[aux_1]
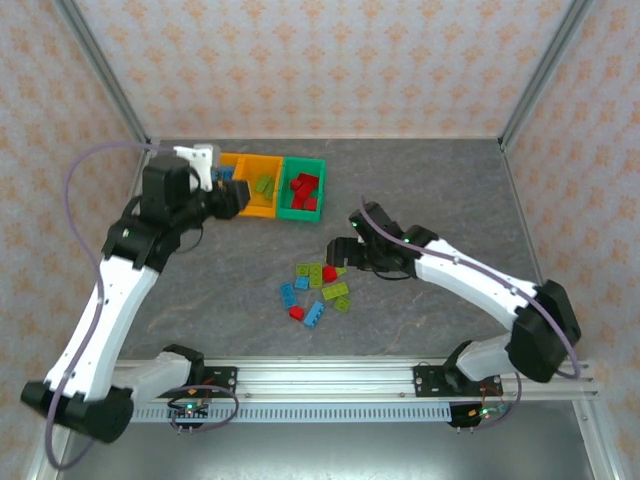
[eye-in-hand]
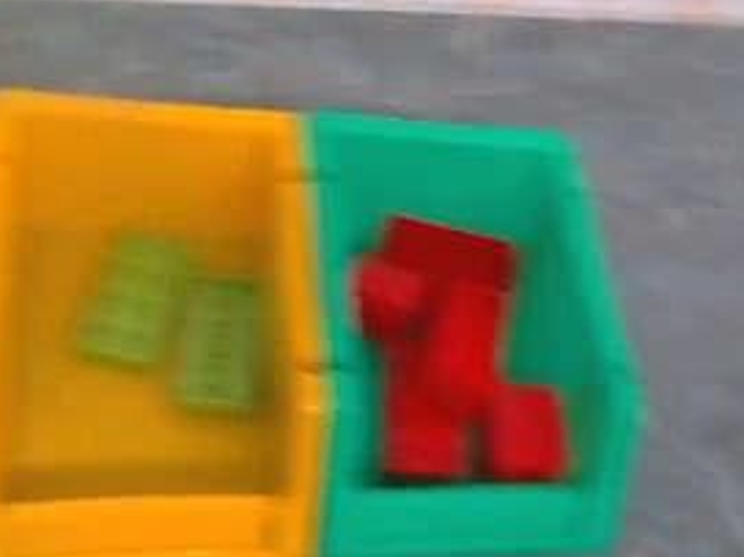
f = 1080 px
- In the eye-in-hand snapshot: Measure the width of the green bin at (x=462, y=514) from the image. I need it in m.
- 0.123 meters
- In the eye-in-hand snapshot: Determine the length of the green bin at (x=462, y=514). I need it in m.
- 0.185 meters
